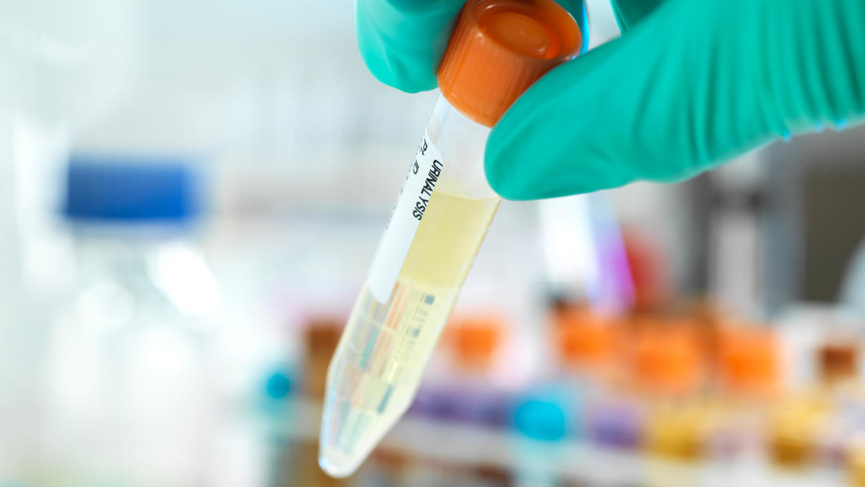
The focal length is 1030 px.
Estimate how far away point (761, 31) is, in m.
0.17
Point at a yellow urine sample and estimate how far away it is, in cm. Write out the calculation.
Location: (400, 332)
Edge pixels: (327, 469), (470, 200)
Span in pixels = √((470 − 327)² + (469 − 200)²) = 305 px
True span ≈ 6.4 cm
Distance = focal length × true span ÷ span in pixels = 1030 × 6.4 ÷ 305 = 21.6 cm
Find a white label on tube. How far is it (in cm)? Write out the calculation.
Location: (404, 219)
Edge pixels: (375, 298), (429, 136)
Span in pixels = √((429 − 375)² + (298 − 136)²) = 171 px
True span ≈ 3.5 cm
Distance = focal length × true span ÷ span in pixels = 1030 × 3.5 ÷ 171 = 21.1 cm
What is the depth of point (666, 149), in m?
0.19
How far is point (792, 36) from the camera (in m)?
0.17
